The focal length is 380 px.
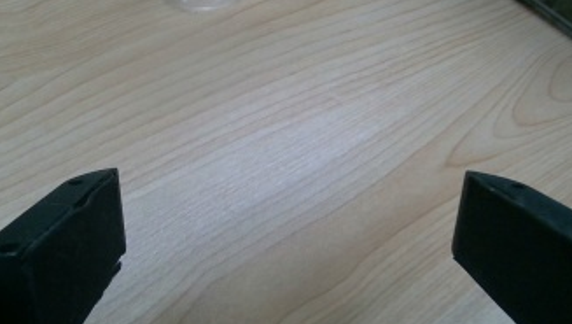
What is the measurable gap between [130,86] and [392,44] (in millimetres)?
131

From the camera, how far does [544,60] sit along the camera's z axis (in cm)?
20.9

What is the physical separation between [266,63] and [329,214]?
0.260 ft

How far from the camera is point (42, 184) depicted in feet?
0.426

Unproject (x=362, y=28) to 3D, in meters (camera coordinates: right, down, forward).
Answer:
(0.040, -0.070, 0.203)

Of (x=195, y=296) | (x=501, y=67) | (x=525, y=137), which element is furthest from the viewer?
(x=501, y=67)

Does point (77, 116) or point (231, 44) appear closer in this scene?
point (77, 116)

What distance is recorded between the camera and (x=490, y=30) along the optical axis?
8.55 inches

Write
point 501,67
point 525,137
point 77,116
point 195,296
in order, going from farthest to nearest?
point 501,67, point 525,137, point 77,116, point 195,296

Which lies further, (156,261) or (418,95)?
(418,95)

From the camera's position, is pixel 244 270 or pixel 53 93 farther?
pixel 53 93

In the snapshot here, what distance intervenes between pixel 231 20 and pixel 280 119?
2.67 inches

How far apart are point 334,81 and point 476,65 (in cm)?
7.6

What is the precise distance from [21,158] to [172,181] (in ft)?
0.191

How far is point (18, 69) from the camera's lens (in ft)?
0.511

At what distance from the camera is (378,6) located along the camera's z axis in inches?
8.51

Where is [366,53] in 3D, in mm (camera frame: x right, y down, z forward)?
(39, -54, 192)

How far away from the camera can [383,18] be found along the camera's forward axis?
0.691 ft

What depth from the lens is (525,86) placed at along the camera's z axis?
0.640 feet

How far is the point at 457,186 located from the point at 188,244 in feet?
0.351

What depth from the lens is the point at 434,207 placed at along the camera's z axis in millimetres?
150

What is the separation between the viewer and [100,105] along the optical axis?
0.499ft

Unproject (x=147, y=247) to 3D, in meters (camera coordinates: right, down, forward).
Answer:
(-0.047, 0.029, 0.124)
